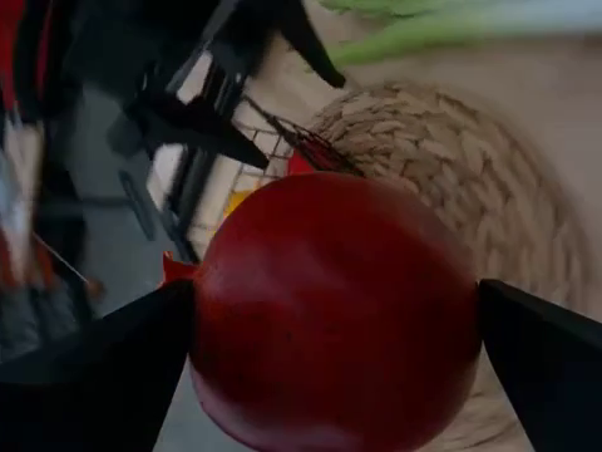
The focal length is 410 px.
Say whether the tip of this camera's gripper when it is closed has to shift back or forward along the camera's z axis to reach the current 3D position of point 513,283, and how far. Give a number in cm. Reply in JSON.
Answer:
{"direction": "forward", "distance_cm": 20.6}

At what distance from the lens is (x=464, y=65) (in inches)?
13.74

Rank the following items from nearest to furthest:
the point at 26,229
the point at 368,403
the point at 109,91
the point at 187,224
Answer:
the point at 368,403, the point at 109,91, the point at 187,224, the point at 26,229

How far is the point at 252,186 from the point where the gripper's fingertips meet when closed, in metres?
0.481

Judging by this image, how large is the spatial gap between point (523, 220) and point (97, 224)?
172.64 inches

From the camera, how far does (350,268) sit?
0.297 ft

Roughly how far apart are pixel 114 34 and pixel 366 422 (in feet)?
0.702

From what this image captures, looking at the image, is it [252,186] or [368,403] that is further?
[252,186]

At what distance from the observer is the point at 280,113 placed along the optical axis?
20.85 inches

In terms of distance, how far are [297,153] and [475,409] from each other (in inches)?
11.06

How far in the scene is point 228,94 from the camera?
599 millimetres

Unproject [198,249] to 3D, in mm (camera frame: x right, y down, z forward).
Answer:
(-174, 40, 693)

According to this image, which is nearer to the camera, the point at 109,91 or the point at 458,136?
the point at 109,91

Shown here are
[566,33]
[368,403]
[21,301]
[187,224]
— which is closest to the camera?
[368,403]

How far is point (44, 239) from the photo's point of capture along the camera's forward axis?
4143mm

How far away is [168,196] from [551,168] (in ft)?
2.040

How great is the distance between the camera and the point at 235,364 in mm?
94

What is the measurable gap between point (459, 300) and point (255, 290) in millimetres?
49

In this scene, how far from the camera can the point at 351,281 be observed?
0.090 meters

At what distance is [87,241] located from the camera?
4.360 m

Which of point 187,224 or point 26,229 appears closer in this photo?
point 187,224

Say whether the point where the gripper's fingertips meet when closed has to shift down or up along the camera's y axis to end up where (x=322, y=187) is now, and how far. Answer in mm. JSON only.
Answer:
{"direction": "up", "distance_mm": 30}

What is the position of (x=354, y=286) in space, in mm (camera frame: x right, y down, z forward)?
(12, 13, 90)

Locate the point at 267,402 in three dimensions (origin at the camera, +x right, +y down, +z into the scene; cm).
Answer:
(-0.8, 4.0, 9.2)

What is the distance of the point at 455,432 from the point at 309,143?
0.303 m

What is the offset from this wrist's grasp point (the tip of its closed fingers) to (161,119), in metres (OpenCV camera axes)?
(-0.100, -0.087, 0.148)

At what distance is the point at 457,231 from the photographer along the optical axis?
0.349 meters
